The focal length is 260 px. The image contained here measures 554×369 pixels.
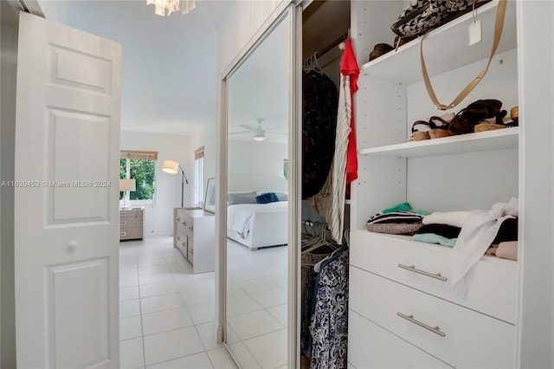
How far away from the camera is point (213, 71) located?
301 cm

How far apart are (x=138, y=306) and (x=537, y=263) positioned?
3066mm

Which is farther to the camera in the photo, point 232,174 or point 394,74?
point 232,174

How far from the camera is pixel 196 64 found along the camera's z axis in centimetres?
282

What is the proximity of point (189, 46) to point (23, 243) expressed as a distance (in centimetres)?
202

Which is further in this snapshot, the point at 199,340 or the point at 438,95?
the point at 199,340

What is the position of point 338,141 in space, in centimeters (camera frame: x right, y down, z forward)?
(27, -19, 111)

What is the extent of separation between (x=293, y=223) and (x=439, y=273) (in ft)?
2.00

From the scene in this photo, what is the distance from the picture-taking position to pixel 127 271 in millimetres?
3656

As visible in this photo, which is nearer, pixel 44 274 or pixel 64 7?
pixel 44 274

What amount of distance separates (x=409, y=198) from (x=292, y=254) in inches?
24.2

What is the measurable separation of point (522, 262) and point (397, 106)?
2.95 feet

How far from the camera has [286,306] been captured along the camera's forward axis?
1.31 m

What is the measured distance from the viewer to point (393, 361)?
3.01ft

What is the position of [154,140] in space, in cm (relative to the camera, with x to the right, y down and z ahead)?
(-303, -108, 634)

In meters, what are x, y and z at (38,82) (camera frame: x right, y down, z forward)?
(-1.24, -0.53, 1.33)

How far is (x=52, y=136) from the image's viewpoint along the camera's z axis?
1.37m

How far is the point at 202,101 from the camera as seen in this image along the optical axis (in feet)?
13.4

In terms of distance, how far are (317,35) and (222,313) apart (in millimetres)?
2134

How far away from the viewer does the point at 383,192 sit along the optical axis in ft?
3.79

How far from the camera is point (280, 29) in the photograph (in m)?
1.34

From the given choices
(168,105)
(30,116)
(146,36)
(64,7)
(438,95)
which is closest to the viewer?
(438,95)

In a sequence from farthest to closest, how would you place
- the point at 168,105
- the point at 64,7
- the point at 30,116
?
the point at 168,105
the point at 64,7
the point at 30,116
